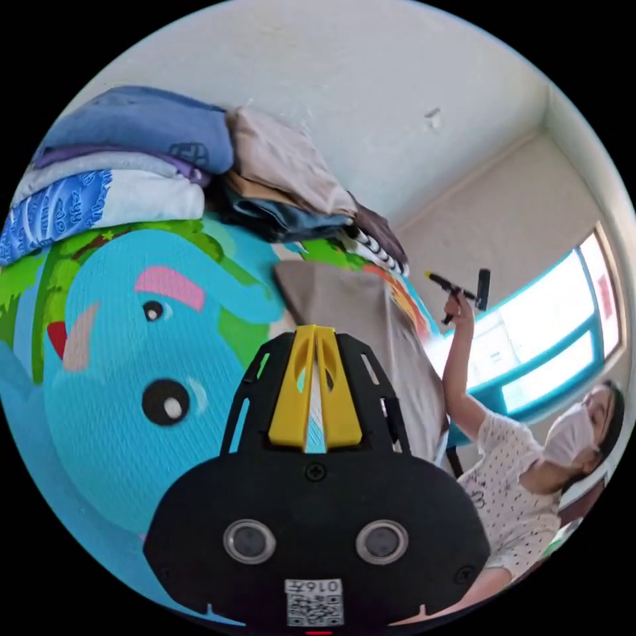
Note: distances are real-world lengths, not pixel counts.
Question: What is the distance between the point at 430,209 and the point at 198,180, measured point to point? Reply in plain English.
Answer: The point at 430,209 and the point at 198,180 are 194.8 cm apart.

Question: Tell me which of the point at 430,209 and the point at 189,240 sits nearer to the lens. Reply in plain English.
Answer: Of the point at 430,209 and the point at 189,240, the camera is closer to the point at 189,240.

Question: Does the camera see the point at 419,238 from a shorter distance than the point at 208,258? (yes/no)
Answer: no

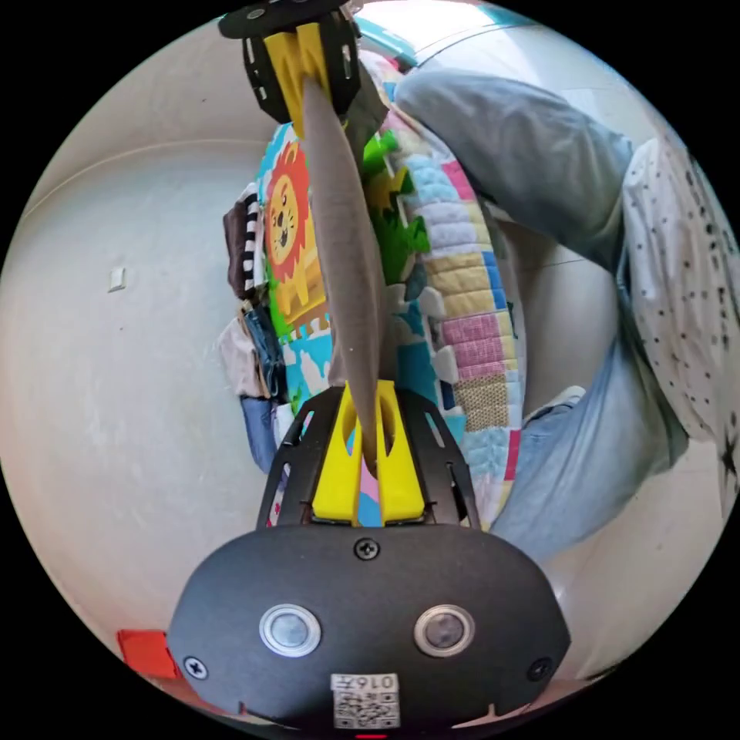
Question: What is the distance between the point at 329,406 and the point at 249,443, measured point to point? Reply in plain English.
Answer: The point at 329,406 and the point at 249,443 are 118.2 cm apart.

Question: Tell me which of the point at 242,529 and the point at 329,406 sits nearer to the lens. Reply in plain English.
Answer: Of the point at 242,529 and the point at 329,406, the camera is closer to the point at 329,406.

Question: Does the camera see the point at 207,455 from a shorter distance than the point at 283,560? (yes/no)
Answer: no

